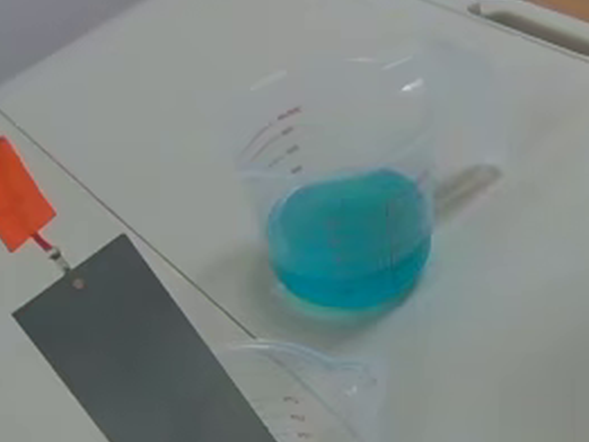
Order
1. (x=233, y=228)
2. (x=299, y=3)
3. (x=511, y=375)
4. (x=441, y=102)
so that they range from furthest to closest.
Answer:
(x=299, y=3) → (x=233, y=228) → (x=441, y=102) → (x=511, y=375)

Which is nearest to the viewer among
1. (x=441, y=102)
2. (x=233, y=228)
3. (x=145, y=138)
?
(x=441, y=102)

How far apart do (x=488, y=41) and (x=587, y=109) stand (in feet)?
0.30

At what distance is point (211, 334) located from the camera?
41.9 cm

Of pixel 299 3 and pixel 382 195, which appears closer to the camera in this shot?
pixel 382 195

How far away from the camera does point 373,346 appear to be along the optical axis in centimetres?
39.5

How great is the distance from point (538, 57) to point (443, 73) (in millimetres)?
145

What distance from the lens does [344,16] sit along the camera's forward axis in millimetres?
610

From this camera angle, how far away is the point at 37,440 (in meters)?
0.39

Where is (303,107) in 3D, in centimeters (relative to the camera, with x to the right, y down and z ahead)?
(0.4, -5.3, 42.8)

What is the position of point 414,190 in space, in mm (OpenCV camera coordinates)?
(51, -13, 388)

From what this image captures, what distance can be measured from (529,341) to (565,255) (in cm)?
5.4

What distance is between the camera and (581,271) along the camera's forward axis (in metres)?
0.40

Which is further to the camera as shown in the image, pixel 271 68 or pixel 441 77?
pixel 271 68

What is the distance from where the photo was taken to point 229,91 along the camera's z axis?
1.875 ft

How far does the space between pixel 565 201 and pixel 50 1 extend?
1.678ft

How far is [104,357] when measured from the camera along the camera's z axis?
0.918 ft

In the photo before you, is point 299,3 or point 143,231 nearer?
point 143,231

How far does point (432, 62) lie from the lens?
412 millimetres

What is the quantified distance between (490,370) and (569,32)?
260mm

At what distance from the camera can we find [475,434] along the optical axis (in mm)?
350

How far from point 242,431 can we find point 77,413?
137 mm

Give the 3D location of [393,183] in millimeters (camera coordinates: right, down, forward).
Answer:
(41, -15, 375)
